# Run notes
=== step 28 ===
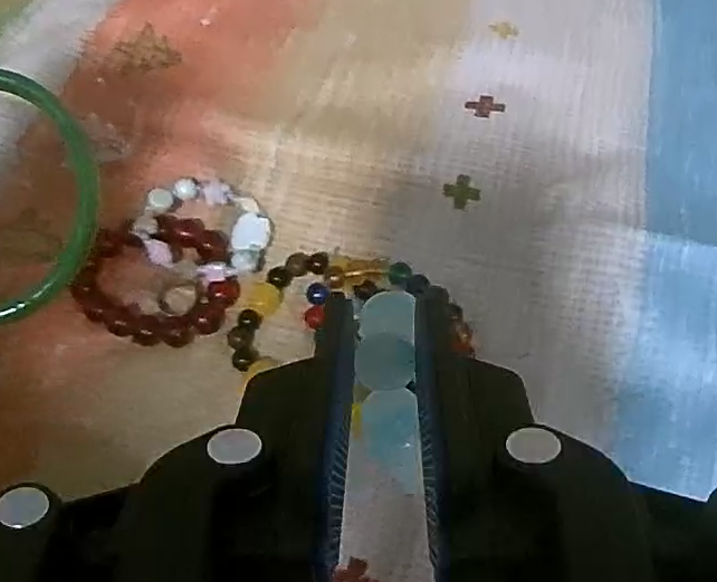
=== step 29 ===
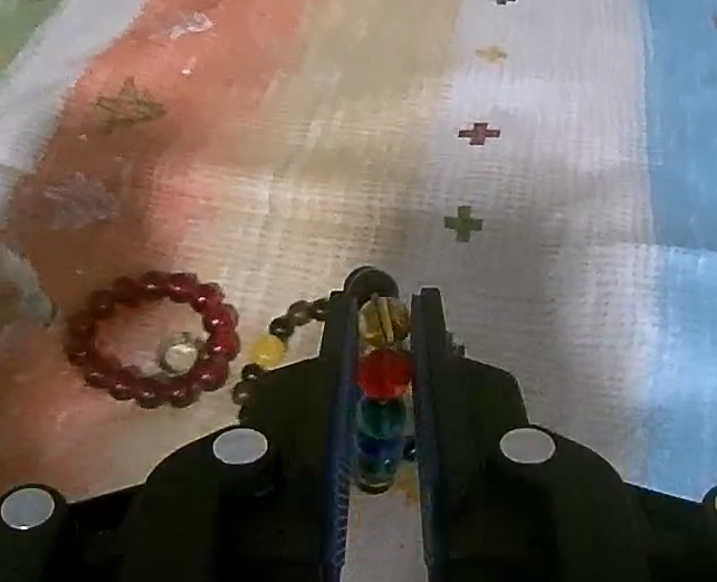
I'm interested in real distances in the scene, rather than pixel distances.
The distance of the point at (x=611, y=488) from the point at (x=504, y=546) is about 0.014 m.
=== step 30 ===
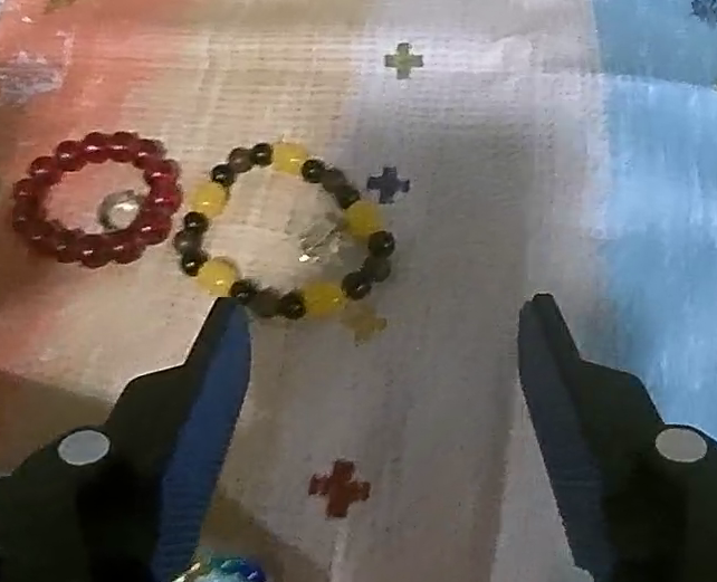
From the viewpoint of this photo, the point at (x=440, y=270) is 0.240 m away.
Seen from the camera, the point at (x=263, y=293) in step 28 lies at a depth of 0.289 m.
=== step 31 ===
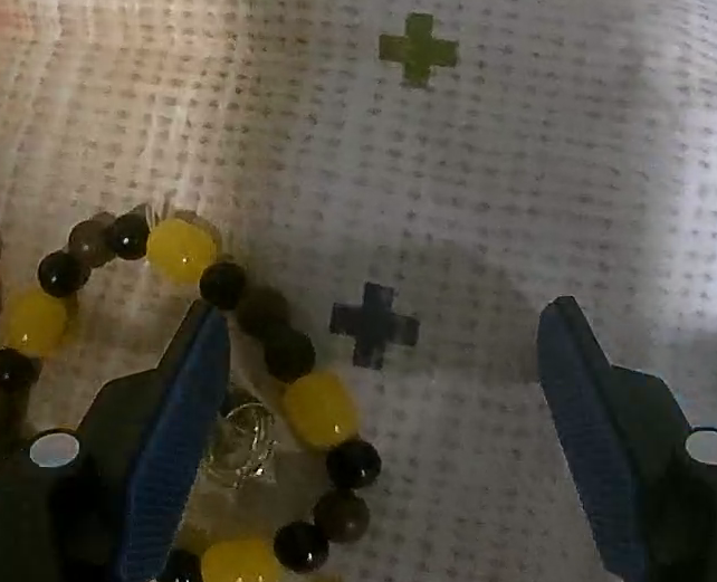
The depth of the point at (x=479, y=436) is 0.120 m.
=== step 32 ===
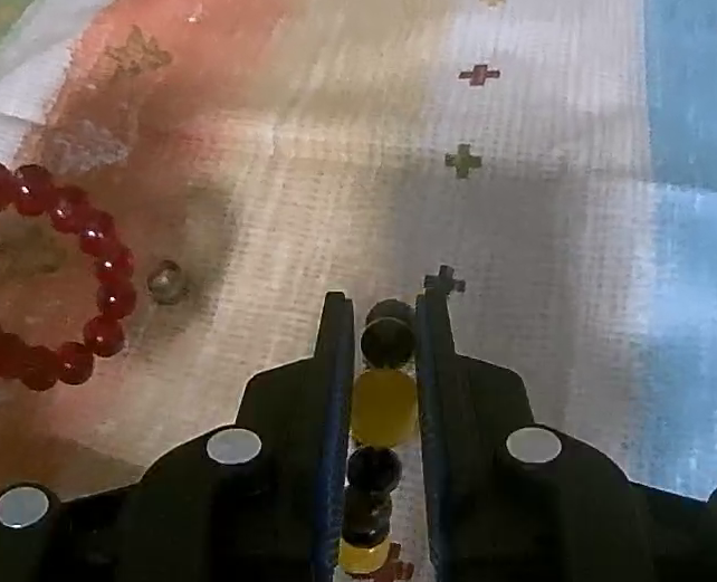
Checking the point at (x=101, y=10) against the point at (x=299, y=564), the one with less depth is the point at (x=299, y=564).
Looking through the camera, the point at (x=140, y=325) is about 0.281 m away.
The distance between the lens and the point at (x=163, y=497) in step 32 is 0.075 m.
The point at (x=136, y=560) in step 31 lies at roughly 0.077 m from the camera.
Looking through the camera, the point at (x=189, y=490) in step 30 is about 0.089 m away.
